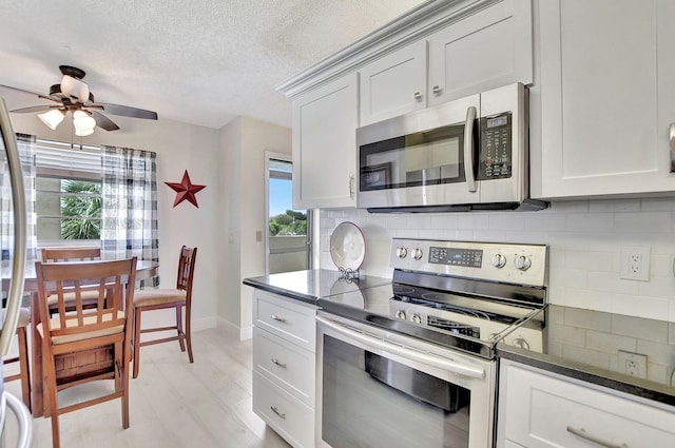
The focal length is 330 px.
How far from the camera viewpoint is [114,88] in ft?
9.12

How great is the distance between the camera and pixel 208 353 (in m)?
3.14

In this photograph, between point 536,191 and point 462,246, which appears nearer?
point 536,191

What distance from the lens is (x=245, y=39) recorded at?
2.08 m

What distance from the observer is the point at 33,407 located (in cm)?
210

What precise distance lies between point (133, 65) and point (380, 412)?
108 inches

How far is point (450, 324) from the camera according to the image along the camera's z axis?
3.79 feet

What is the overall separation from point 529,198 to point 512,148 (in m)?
0.20

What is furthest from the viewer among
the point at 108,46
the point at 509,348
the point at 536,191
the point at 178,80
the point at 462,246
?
the point at 178,80

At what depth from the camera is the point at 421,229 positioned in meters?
1.85

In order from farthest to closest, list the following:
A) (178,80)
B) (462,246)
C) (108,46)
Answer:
1. (178,80)
2. (108,46)
3. (462,246)

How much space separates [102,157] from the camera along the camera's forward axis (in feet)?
10.5

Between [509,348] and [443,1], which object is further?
[443,1]

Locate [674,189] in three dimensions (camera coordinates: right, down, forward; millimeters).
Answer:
(961, -99, 943)

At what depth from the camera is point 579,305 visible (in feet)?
4.35

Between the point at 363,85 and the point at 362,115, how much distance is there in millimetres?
159

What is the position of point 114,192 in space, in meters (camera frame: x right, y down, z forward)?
(-2.18, -0.31, 3.23)

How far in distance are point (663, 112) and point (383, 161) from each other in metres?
0.99

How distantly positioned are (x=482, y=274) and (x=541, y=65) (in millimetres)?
868

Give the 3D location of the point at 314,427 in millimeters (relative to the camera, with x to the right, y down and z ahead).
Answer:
(-107, 962, 1562)

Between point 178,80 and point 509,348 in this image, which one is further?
point 178,80

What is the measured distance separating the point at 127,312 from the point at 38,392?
776 millimetres

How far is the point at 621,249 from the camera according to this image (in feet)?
4.08
